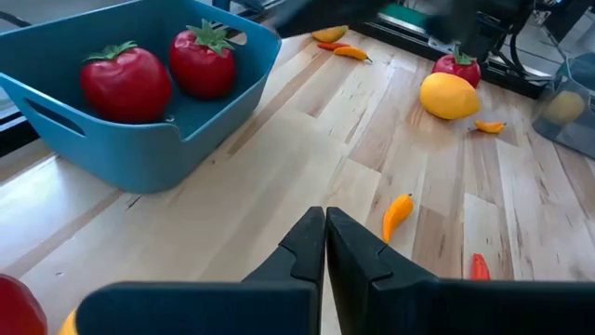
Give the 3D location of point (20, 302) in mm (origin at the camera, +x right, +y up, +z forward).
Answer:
(-120, -57, 129)

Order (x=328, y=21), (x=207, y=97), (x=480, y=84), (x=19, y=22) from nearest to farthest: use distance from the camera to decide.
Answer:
(x=328, y=21)
(x=207, y=97)
(x=480, y=84)
(x=19, y=22)

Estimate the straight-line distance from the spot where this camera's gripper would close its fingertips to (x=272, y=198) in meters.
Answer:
0.151

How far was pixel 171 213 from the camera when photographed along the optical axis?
0.226 m

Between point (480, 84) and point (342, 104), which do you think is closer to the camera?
point (342, 104)

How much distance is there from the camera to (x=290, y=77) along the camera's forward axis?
0.412 m

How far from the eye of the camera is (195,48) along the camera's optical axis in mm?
286

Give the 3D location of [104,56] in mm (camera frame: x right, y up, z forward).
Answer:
(-156, 91, 239)

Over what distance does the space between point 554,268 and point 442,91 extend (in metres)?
0.231

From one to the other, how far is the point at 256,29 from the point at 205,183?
0.171 meters

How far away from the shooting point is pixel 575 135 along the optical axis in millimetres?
419

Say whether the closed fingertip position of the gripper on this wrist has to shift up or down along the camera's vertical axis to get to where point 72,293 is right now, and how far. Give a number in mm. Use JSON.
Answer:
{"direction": "down", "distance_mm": 54}

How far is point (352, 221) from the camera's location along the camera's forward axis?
0.090 m

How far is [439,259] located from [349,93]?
0.248 meters

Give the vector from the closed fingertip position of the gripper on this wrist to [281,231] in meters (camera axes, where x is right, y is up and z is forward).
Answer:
(-0.024, -0.029, 0.127)

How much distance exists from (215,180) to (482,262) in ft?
0.767

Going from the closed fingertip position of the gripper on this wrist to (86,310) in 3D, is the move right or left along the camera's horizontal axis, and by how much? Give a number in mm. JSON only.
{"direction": "left", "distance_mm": 35}

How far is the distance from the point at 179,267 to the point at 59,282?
0.221 feet

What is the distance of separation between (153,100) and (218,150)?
0.225 feet

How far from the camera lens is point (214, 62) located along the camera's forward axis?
0.956 feet

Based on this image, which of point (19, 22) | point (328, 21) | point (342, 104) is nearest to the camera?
point (328, 21)

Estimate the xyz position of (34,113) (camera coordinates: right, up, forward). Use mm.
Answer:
(-175, 38, 197)

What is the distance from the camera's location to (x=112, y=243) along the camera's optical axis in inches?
7.91

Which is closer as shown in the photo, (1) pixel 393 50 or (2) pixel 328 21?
(2) pixel 328 21

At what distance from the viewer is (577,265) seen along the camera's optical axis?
0.906 feet

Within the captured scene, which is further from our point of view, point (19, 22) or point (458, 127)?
point (19, 22)

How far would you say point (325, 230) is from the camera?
86 millimetres
